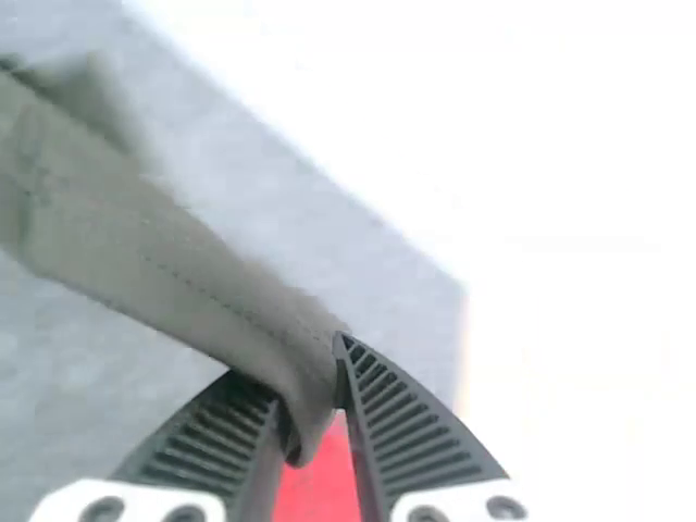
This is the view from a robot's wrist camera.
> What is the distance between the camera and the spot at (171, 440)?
105 mm.
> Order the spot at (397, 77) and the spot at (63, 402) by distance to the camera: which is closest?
The spot at (63, 402).
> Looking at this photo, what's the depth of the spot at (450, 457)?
105 mm.
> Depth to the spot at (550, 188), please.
513 mm.
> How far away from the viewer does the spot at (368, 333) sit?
540 mm.
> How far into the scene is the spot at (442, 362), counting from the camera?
604 mm.
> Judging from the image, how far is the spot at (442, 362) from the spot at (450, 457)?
516 mm.
